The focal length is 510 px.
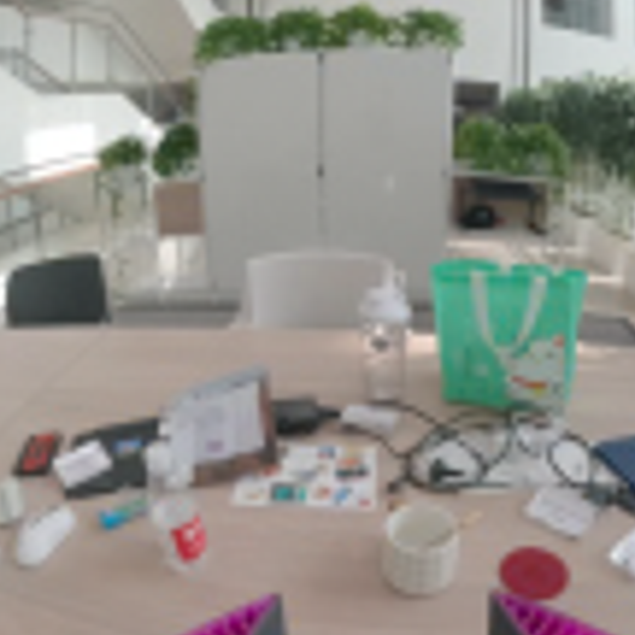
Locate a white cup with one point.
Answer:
(426, 549)

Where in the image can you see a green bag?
(508, 326)

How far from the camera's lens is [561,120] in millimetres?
4698

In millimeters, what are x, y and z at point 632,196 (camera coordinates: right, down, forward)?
(2607, -1147, 3727)

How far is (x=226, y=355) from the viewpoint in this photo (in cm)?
115.9

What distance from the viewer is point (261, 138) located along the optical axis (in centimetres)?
306.1

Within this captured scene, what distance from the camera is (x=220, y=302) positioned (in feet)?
11.349

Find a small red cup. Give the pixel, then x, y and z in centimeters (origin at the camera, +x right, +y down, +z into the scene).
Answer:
[537, 585], at (25.8, 31.5, 51.1)

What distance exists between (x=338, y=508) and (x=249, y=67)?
9.593 ft

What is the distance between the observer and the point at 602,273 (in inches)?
162.32

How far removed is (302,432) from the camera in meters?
0.859

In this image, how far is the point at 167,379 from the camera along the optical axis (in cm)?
106.4

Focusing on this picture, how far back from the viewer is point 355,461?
2.560 ft

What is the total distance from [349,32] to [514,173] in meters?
1.387

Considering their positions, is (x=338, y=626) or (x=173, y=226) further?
(x=173, y=226)

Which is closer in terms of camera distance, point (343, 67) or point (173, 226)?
point (343, 67)

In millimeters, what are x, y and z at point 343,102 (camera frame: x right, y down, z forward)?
(117, -1311, 2929)

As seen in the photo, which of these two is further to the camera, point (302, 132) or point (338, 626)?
point (302, 132)

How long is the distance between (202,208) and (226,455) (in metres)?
2.738

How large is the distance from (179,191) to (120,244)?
0.765 m
